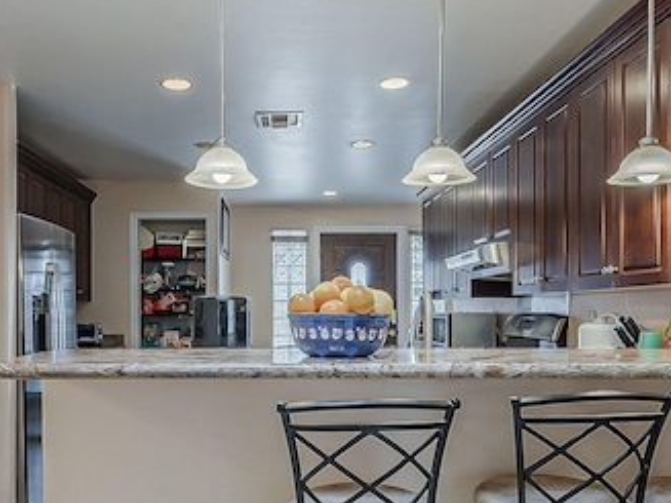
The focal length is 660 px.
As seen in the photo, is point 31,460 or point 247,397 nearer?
point 247,397

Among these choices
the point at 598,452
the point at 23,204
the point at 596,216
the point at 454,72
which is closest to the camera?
the point at 598,452

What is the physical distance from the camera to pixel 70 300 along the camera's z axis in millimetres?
4538

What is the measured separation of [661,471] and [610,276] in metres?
0.92

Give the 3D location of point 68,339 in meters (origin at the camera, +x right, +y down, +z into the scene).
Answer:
(-1.76, 0.60, 4.47)

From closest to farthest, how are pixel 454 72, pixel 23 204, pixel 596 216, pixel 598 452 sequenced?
pixel 598 452, pixel 596 216, pixel 454 72, pixel 23 204

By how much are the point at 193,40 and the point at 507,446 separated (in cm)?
224

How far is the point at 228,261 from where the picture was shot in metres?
7.04

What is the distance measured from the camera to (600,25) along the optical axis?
288 cm

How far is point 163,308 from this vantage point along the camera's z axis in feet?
20.7

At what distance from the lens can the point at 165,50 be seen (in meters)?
3.22

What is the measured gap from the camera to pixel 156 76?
3.57 m

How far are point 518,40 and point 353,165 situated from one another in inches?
99.8

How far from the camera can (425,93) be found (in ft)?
12.3

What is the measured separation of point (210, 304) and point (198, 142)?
1240 millimetres

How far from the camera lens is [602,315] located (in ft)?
10.7

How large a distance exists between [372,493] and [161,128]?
11.4ft

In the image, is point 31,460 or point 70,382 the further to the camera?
point 31,460

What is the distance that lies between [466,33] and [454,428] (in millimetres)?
1830

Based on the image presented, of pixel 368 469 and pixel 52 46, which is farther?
pixel 52 46

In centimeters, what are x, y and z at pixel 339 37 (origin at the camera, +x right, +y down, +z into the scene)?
(3, -94, 305)

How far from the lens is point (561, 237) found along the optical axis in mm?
3096

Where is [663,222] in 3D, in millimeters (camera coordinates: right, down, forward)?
(1175, -100, 2290)
